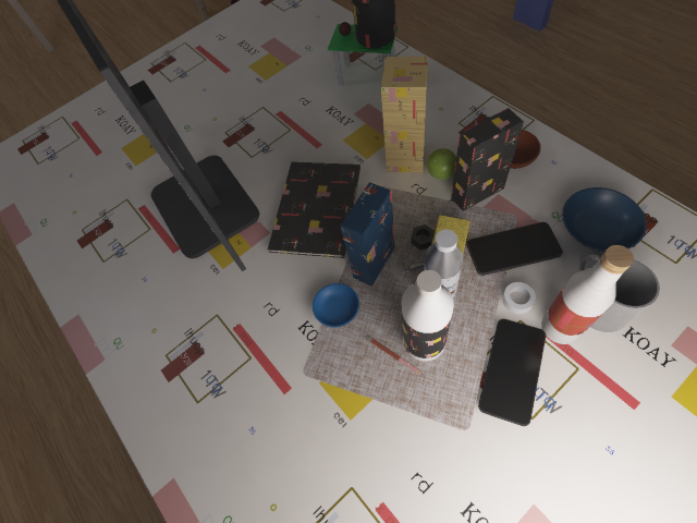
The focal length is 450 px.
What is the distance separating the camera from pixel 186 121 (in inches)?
41.78

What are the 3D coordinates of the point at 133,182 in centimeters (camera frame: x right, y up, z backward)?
(-47.5, 17.4, -98.7)

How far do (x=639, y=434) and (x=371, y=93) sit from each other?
2.723 ft

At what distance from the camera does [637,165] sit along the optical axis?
1576 millimetres

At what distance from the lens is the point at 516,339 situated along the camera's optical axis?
71.1 centimetres

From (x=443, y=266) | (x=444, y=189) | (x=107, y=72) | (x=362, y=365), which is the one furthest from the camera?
(x=444, y=189)

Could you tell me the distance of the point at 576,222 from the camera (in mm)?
802

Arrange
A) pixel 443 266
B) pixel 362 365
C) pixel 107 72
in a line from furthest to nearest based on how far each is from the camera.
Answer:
pixel 362 365, pixel 443 266, pixel 107 72

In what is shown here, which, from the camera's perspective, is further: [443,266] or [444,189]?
[444,189]

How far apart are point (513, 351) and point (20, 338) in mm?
1628

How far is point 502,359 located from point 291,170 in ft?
1.808

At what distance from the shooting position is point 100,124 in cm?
109.3

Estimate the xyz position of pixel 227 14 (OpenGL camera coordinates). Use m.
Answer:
(-0.341, 0.692, -1.253)

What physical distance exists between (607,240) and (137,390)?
33.33 inches

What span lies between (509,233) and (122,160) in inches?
33.68

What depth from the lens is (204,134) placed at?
103.3 cm

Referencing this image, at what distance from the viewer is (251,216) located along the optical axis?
2.920ft

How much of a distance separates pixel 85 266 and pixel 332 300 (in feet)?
1.680

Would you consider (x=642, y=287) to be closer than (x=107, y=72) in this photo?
No

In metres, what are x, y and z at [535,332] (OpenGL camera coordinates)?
(0.298, -0.114, -0.712)

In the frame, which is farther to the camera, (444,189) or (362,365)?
(444,189)

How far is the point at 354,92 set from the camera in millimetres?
1041

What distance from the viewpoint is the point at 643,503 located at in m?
0.594
